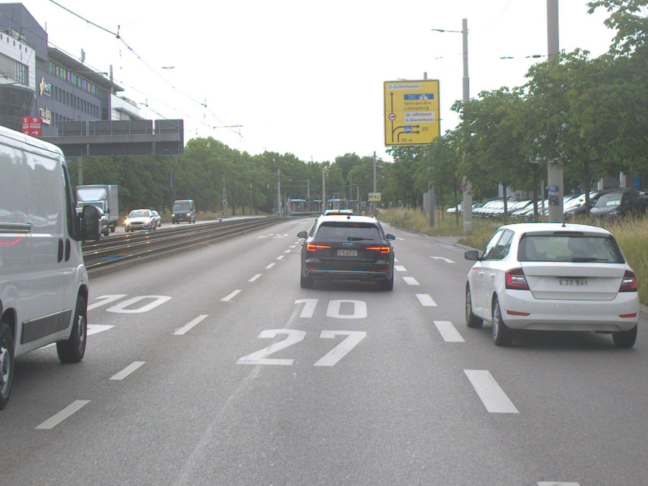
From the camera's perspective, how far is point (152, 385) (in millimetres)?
12838

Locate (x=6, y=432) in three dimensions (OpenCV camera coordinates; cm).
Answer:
(-220, 130, 990)

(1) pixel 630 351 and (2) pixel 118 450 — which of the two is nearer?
(2) pixel 118 450

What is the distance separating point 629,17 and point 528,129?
1831cm

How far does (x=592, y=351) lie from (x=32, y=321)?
23.5ft

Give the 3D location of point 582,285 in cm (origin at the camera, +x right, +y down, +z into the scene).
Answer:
(284, 47, 1580)

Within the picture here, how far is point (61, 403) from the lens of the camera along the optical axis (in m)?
11.4

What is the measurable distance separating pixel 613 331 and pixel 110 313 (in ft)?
25.4

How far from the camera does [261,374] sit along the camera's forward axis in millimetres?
13904

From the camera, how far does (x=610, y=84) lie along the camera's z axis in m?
28.4

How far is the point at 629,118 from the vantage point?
29933 millimetres

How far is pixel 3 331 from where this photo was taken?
1050 cm

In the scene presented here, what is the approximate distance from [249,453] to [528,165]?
125 feet

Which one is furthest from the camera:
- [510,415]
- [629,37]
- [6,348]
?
[629,37]

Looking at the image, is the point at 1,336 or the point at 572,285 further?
the point at 572,285

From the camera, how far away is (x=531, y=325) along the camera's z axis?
1590 centimetres

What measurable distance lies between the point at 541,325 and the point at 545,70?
2234 cm

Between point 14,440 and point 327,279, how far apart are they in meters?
17.3

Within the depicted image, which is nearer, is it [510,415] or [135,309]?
[510,415]

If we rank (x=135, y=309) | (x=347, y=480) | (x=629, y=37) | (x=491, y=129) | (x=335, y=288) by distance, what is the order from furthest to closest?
(x=491, y=129) > (x=629, y=37) > (x=335, y=288) > (x=135, y=309) > (x=347, y=480)

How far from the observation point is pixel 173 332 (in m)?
18.0

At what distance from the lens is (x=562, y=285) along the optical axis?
52.1 feet

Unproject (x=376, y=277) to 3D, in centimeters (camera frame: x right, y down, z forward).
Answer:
(96, 63, 2608)
